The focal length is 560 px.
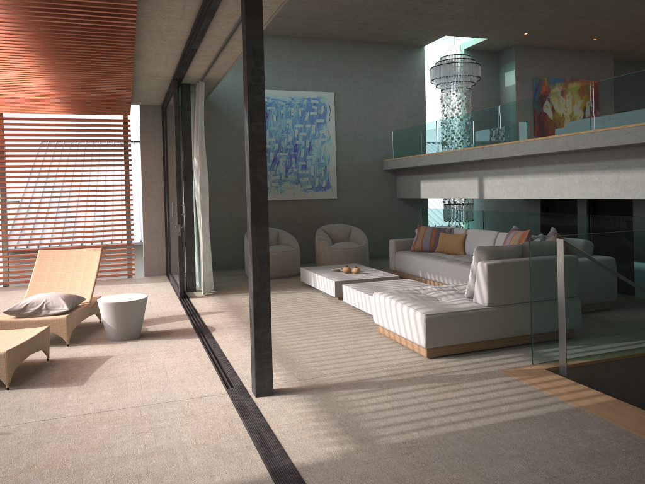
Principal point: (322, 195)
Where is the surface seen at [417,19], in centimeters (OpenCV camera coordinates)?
(165, -304, 961)

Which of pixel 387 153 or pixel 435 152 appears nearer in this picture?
pixel 435 152

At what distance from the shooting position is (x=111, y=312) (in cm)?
532

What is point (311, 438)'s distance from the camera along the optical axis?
310 cm

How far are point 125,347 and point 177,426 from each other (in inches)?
79.9

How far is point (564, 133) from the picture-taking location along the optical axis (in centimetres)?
681

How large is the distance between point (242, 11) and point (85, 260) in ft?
12.3

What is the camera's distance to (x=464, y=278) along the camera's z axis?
6.93 meters

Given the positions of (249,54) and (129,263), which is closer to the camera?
(249,54)

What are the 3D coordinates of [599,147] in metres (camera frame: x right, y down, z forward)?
(3.01, -0.52, 6.05)

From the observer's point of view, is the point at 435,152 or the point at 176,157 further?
the point at 435,152

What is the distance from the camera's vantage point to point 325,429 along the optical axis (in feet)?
10.5

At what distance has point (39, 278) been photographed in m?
6.03

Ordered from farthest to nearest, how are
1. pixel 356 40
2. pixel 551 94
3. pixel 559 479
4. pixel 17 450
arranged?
pixel 356 40, pixel 551 94, pixel 17 450, pixel 559 479

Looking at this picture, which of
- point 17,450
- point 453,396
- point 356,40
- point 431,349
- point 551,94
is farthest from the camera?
point 356,40

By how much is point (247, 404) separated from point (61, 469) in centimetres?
115

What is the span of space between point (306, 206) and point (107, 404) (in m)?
7.04

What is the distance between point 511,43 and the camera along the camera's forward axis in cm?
1144

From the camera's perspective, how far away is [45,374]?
4.42m

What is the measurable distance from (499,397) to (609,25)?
9045 mm

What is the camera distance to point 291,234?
9602mm

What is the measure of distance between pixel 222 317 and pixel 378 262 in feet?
16.0

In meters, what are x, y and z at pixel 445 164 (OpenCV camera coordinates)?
(2.04, -0.52, 9.26)
